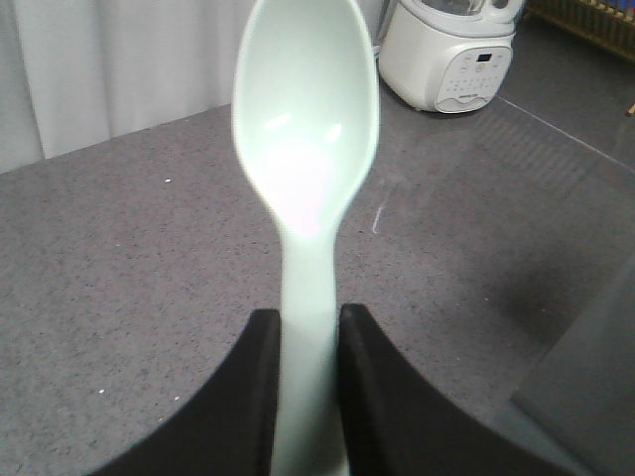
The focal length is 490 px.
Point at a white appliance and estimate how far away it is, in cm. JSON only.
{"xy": [446, 49], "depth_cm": 83.7}
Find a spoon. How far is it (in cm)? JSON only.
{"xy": [305, 113], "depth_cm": 16.7}
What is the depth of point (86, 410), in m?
0.47
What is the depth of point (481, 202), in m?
0.78
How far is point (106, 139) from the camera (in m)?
0.75
